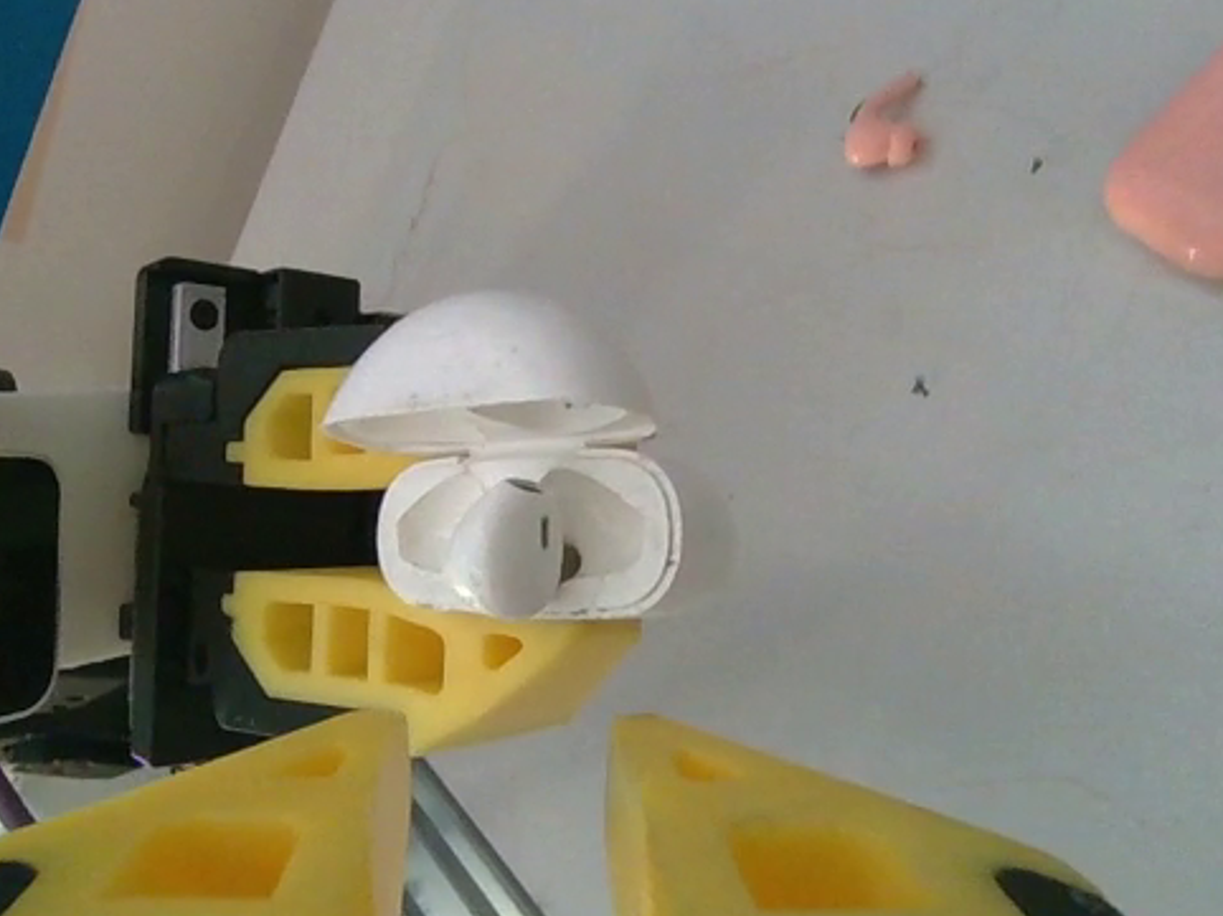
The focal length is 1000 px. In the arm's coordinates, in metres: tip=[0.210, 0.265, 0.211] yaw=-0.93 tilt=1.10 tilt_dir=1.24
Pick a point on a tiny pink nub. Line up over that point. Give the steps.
Tiny pink nub: pixel (881, 123)
Spot straight below the gripper: (1169, 770)
Error right in the picture: about -0.036 m
Error up in the picture: about 0.184 m
Picture right, in the arm's axes = (cos(yaw), sin(yaw)) = (cos(-0.93), sin(-0.93)) = (0.598, -0.802)
Picture up, in the arm's axes = (-sin(yaw), cos(yaw)) = (0.802, 0.598)
Move = error right * picture right + error up * picture up = -0.036 * (0.598, -0.802) + 0.184 * (0.802, 0.598) = (0.126, 0.139) m
Goal = tip + move = (0.210, 0.265) + (0.126, 0.139) = (0.336, 0.404) m
Distance to move = sqrt(0.126^2 + 0.139^2) = 0.188 m
Already lined up (within 0.02 m)? 0.188 >= 0.02, so no
